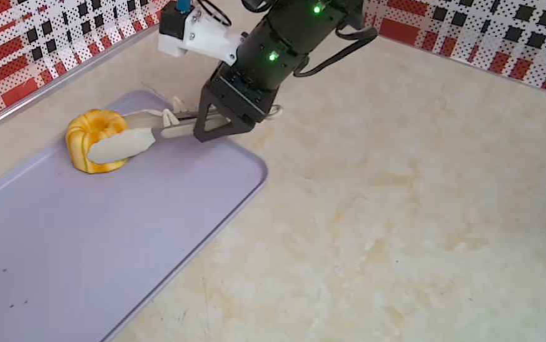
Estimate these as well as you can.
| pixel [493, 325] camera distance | 47.2 centimetres. |
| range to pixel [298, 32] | 39.8 centimetres. |
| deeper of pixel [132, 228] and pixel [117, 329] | Pixel [132, 228]. |
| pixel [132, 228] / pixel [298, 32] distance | 26.9 centimetres. |
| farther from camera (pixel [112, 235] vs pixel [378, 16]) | Pixel [378, 16]. |
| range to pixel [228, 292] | 44.6 centimetres. |
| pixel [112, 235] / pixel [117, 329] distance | 10.8 centimetres. |
